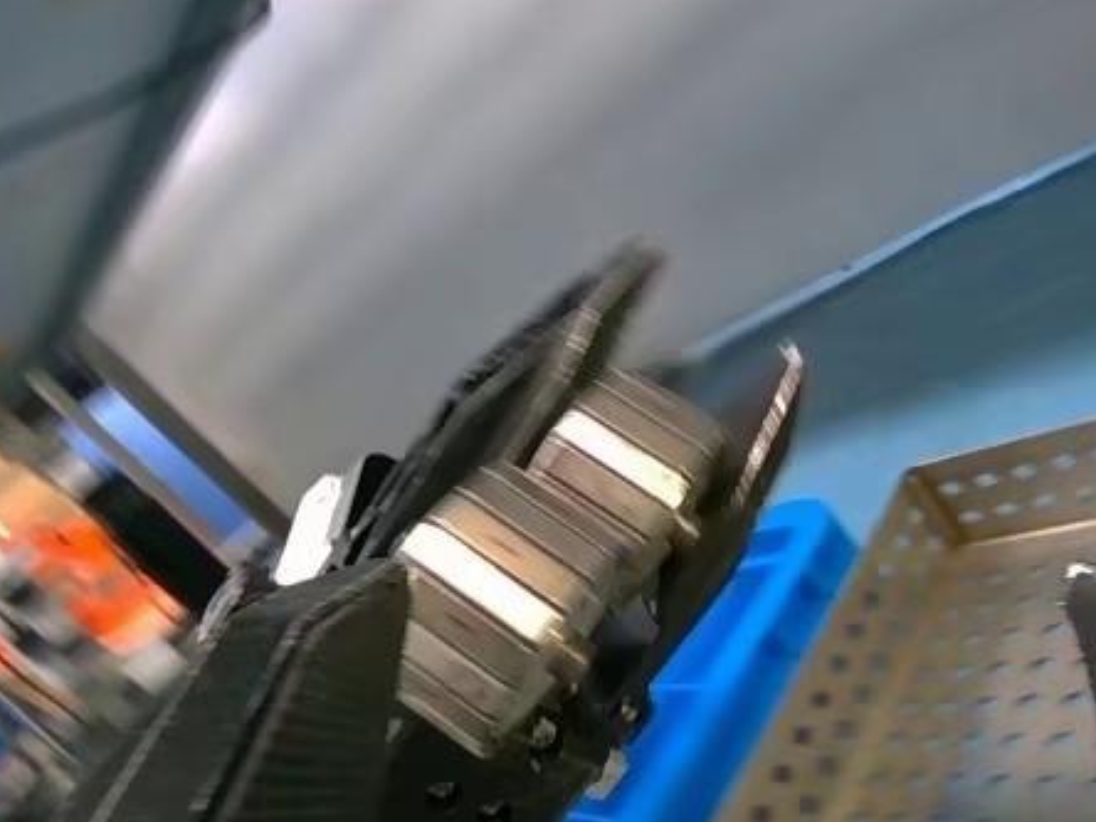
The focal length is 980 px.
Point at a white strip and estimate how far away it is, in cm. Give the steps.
Position in the image: (578, 430)
Edges: (560, 417), (685, 497)
Span in pixels = sqrt((685 - 560)^2 + (497 - 417)^2) = 148 px
Actual span: about 2.1 cm
Distance = focal length * actual span / span in pixels = 980 * 2.1 / 148 = 13.9 cm
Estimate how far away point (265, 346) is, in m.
1.11
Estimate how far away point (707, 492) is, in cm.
15.7
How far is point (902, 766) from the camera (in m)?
0.30
